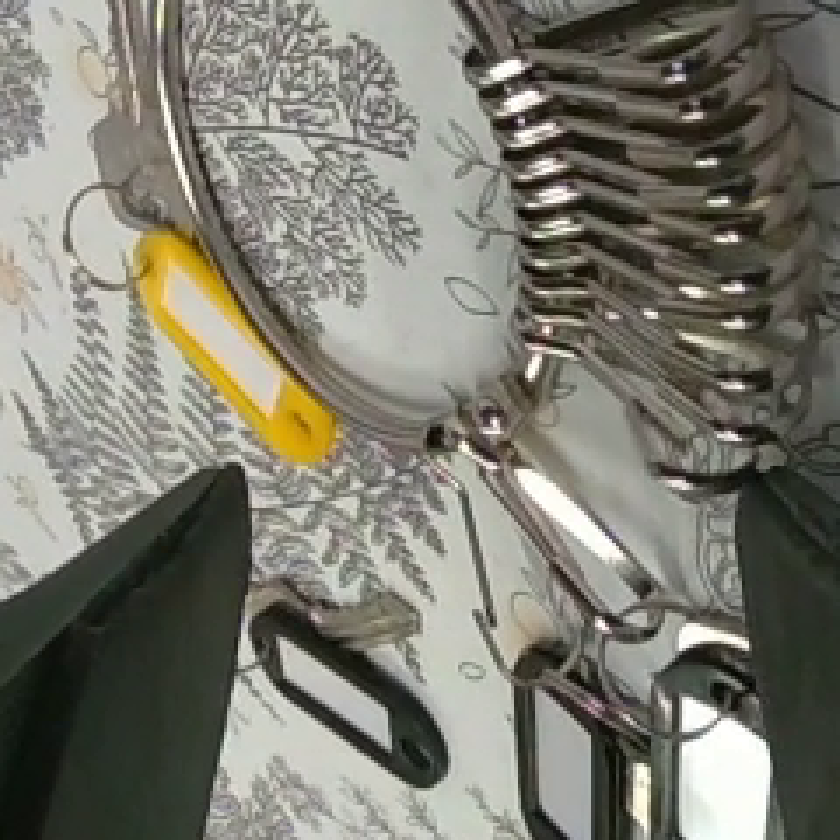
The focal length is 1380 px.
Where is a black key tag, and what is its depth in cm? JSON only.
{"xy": [323, 677], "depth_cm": 24.8}
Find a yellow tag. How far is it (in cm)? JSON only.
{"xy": [183, 292], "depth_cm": 22.6}
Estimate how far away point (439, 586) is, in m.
0.213
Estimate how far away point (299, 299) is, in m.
0.209
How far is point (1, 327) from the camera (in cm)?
30.1
